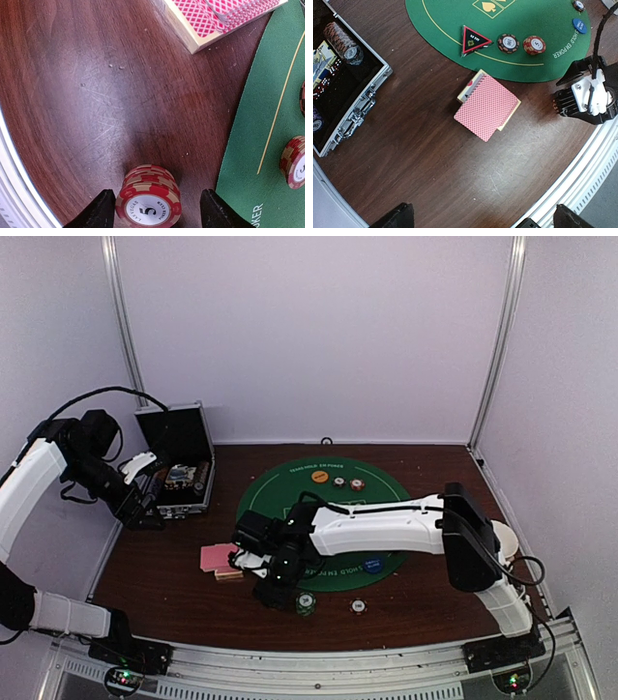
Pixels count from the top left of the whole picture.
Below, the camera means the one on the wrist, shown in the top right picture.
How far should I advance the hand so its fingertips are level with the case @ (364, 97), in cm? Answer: 16.3 cm along the approach axis.
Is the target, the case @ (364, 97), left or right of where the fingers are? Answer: My answer: left.
